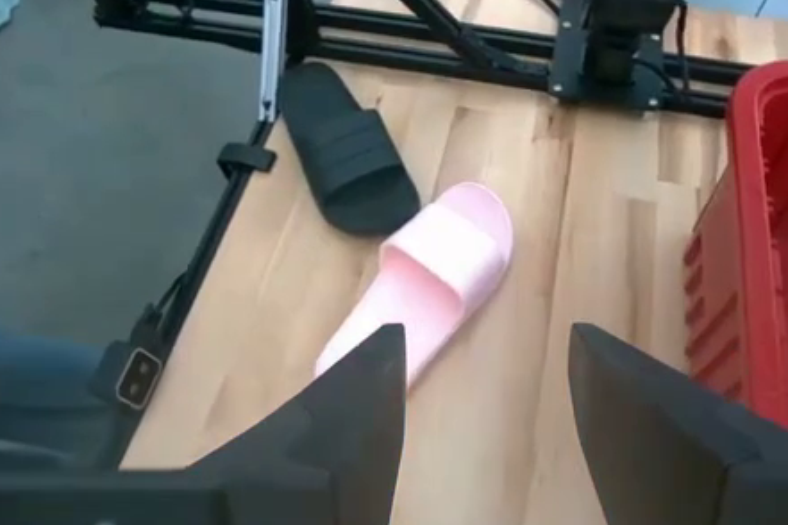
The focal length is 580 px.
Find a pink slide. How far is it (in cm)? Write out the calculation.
Location: (442, 265)
Edge pixels: (379, 261), (456, 328)
Apparent span = sqrt((456 - 379)^2 + (328 - 261)^2) = 102 px
Real span: about 9.8 cm
Depth = focal length * real span / apparent span = 580 * 9.8 / 102 = 55.7 cm
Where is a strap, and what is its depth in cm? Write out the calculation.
Location: (347, 152)
Edge pixels: (305, 169), (388, 135)
Apparent span = sqrt((388 - 305)^2 + (169 - 135)^2) = 90 px
Real span: about 9.1 cm
Depth = focal length * real span / apparent span = 580 * 9.1 / 90 = 58.6 cm
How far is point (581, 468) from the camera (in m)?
0.48
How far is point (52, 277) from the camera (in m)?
1.54
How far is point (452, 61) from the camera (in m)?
0.70
